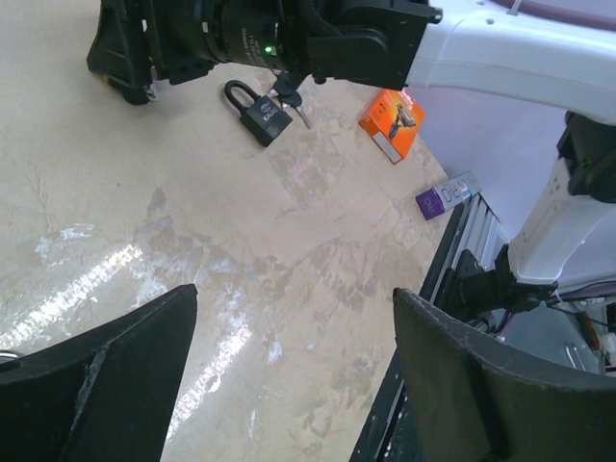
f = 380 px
lateral gap from the gripper to the black lock (metres; use signs: + is left): 0.047
jaw tips to the black lock forward along the tool axis (metres): 0.323
